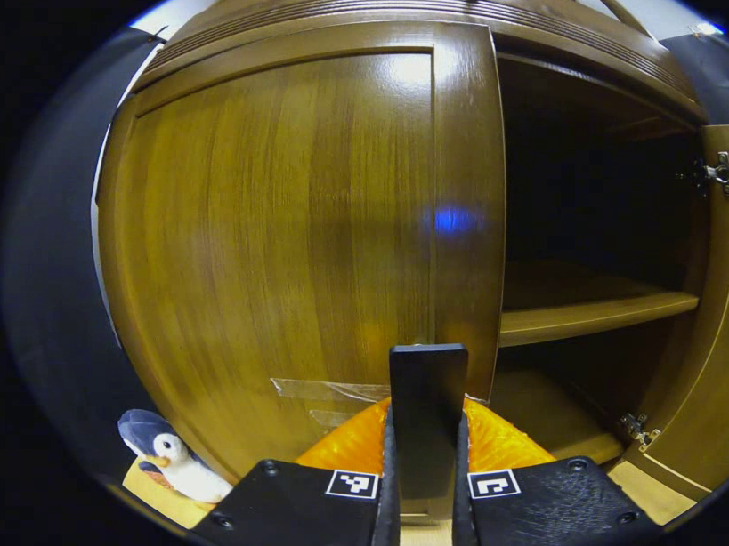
| deeper of pixel 426,397 and pixel 527,407 | Pixel 527,407. |
| greater camera distance (pixel 202,341, pixel 369,246) | Pixel 202,341. |
| pixel 217,379 distance from viewpoint | 17cm. |
| depth reading for pixel 297,83 | 11cm. |
